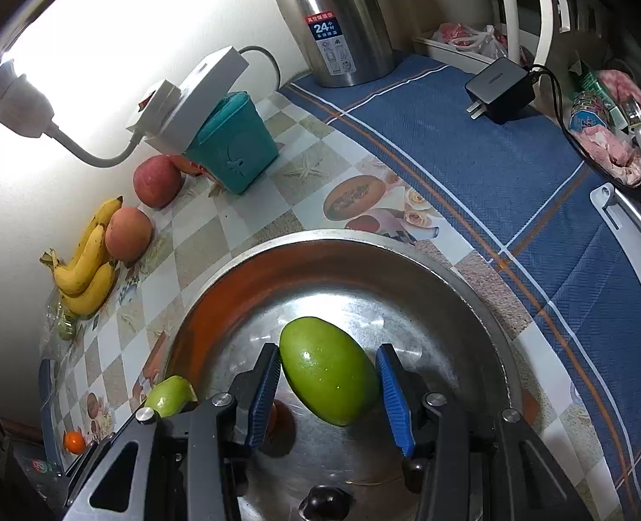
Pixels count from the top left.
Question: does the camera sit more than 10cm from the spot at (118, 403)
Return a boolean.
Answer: true

